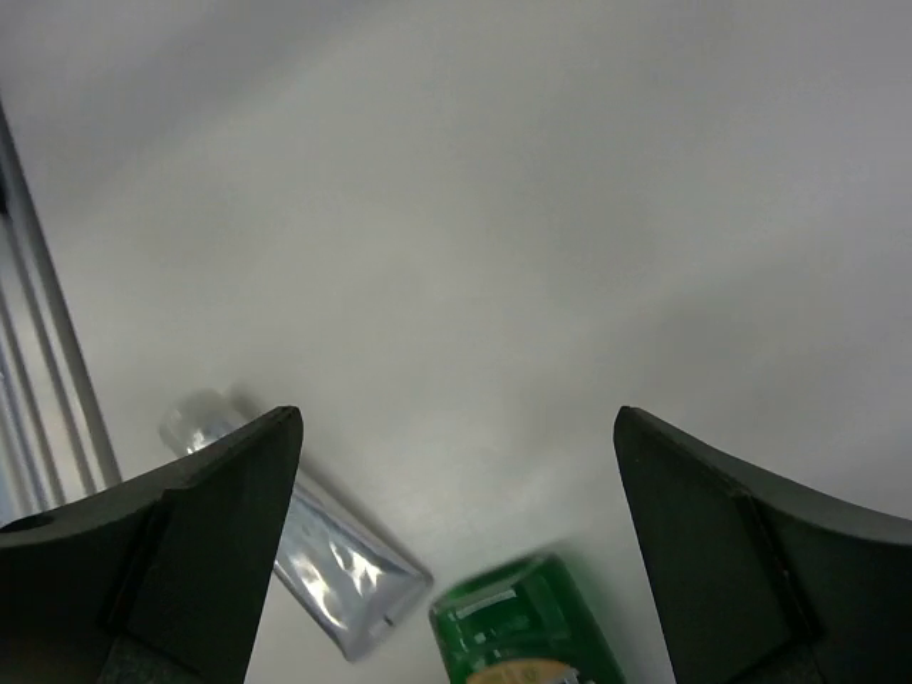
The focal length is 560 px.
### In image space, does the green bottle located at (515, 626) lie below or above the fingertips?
Below

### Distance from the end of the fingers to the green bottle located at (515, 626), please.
About 0.197m

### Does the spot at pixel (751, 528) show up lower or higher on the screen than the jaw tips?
Lower

